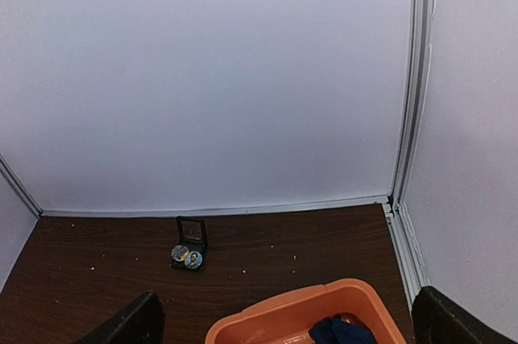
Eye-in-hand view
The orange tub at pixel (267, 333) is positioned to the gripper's left.
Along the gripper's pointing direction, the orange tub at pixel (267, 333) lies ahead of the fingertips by 22.2 cm.
